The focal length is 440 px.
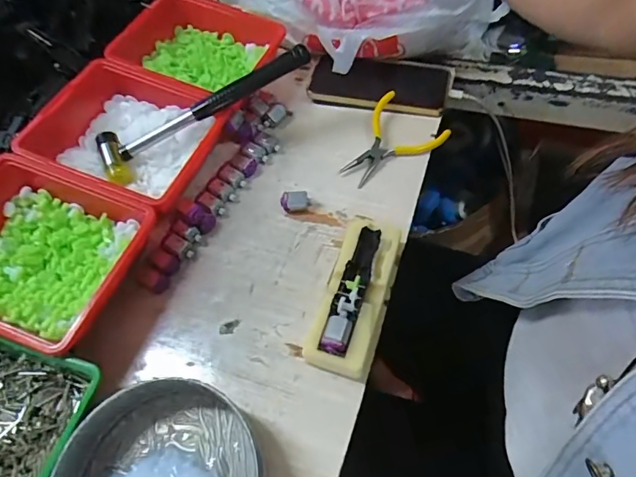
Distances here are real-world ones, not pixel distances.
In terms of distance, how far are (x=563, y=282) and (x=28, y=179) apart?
1.529 ft

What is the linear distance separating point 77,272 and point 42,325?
5.4 cm

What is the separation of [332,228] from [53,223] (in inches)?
10.42

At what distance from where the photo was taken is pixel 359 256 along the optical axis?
38.3cm

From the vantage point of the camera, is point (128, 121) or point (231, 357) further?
point (128, 121)

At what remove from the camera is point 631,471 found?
8.19 inches

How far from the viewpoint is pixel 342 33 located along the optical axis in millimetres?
503

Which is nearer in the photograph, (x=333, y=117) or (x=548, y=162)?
(x=333, y=117)

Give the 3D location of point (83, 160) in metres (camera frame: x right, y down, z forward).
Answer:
(-0.243, -0.081, 0.455)

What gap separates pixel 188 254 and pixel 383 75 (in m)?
0.339

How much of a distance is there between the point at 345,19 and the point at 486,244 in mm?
641

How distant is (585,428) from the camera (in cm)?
23.6

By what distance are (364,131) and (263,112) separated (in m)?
0.121

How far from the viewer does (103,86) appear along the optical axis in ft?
1.590

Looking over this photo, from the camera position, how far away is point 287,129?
0.509m

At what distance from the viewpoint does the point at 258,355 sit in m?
0.370

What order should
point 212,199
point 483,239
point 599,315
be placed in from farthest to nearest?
point 483,239 > point 212,199 > point 599,315

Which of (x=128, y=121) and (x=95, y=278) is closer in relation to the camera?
(x=95, y=278)

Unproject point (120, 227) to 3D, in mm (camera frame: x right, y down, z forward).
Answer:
(-185, -10, 411)

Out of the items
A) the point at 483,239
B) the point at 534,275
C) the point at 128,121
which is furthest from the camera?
the point at 483,239

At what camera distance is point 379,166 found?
469mm

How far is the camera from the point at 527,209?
1026 millimetres

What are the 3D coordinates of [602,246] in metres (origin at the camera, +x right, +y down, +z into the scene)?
(0.165, 0.005, 0.255)
